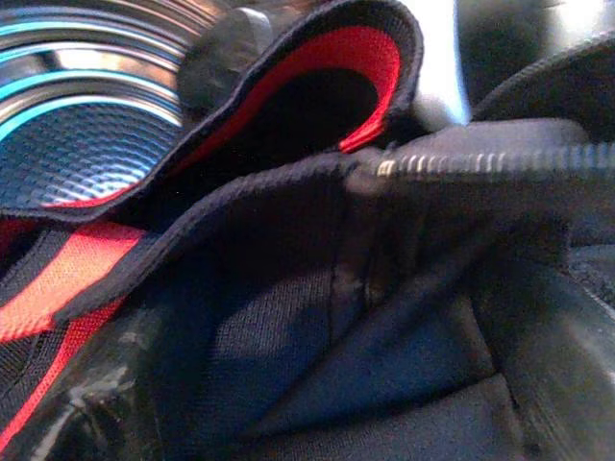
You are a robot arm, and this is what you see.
Please report the distance between the lens and the spot at x=520, y=312. I need it in centimetres.
Answer: 7.3 cm.
Could you work out the distance between the spot at x=8, y=151 and the spot at x=20, y=47 (centimetres)?
Answer: 13.1 cm.
The spot at x=20, y=47 further away than the spot at x=298, y=390?
Answer: Yes.
Compute the depth of the spot at x=96, y=72 in camera coordinates. I need it in centimetres.
Answer: 52.6 cm.
Work out how far the spot at x=520, y=312 is from the spot at x=298, y=390. I need it in centimetres.
Answer: 4.8 cm.
Which is further off, the spot at x=214, y=293 or the spot at x=8, y=151?
Answer: The spot at x=8, y=151.
how far away is the spot at x=400, y=175 from the camera in this shot
I need it in centimetres.
Answer: 6.1 cm.
How far is it from the spot at x=400, y=175 over to the spot at x=214, y=293 (centimetres)?
Answer: 5.0 cm.
